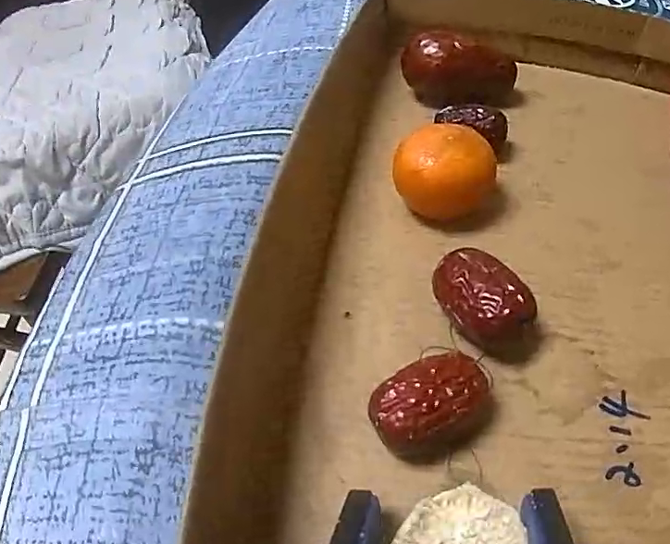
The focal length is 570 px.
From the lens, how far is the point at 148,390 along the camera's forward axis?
0.140 meters

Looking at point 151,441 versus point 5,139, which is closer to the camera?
point 151,441

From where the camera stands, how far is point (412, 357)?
0.485 ft

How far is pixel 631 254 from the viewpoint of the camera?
16.8cm

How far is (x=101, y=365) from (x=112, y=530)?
1.83 inches

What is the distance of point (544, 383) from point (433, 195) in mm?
63

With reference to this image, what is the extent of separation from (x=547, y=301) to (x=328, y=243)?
0.068 meters

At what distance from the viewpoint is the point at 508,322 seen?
135mm

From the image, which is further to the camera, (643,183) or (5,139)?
(5,139)

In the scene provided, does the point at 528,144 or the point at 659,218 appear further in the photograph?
the point at 528,144

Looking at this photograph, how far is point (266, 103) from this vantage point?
0.221 m

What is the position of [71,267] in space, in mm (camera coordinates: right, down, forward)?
(-91, -4, 182)

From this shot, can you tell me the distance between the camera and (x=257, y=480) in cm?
11.8

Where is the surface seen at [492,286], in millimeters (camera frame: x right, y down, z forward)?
(39, 3, 139)

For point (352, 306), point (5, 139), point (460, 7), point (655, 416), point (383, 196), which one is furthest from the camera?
point (5, 139)

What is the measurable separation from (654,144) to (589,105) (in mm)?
35

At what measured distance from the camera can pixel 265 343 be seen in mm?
131

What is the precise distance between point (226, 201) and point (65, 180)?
1.513ft

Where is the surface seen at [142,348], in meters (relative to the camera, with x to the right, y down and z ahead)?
(-0.053, 0.019, 0.149)

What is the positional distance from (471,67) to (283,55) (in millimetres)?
88

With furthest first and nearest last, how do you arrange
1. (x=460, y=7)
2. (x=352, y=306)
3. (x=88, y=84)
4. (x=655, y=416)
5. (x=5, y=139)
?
(x=88, y=84), (x=5, y=139), (x=460, y=7), (x=352, y=306), (x=655, y=416)

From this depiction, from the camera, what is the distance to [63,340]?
0.515 feet

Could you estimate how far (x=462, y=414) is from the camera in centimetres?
12.3
